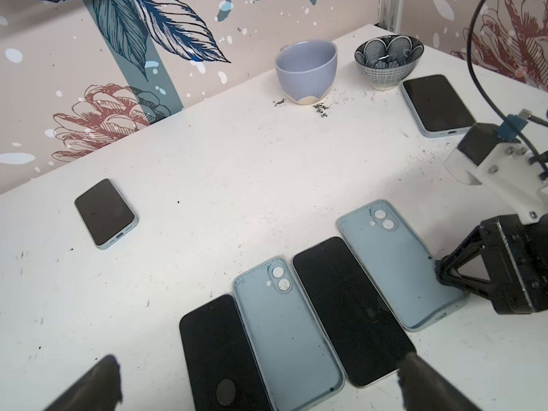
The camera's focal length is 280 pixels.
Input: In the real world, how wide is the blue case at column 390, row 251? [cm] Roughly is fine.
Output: approximately 8 cm
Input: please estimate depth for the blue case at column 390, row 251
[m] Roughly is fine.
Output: approximately 0.34 m
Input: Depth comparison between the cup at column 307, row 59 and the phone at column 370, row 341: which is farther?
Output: the cup
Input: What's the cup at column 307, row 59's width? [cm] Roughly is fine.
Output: approximately 11 cm
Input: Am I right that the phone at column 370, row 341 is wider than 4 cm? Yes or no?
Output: yes
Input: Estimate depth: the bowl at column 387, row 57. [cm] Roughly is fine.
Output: approximately 55 cm
